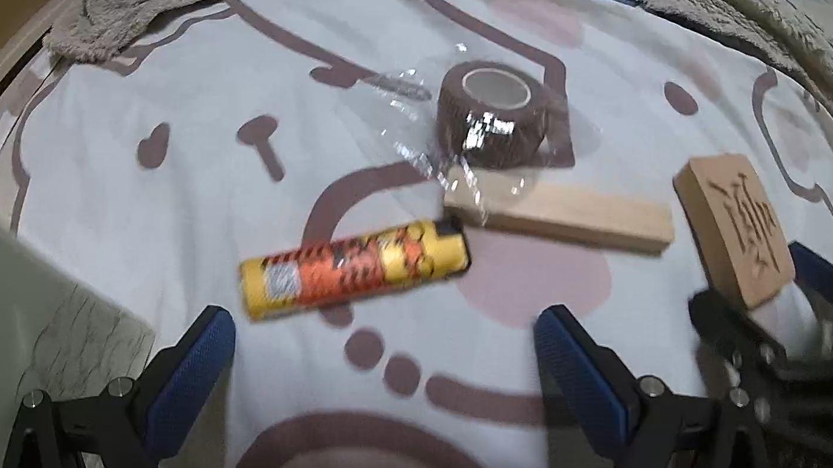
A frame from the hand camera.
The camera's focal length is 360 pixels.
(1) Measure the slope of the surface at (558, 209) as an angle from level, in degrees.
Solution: 6°
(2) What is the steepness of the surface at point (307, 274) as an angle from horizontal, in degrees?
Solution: 9°
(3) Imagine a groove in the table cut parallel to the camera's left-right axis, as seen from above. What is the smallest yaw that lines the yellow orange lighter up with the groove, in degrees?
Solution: 17°
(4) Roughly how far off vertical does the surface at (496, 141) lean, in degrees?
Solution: 38°
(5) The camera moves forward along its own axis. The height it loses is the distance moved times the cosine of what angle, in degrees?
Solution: 26°
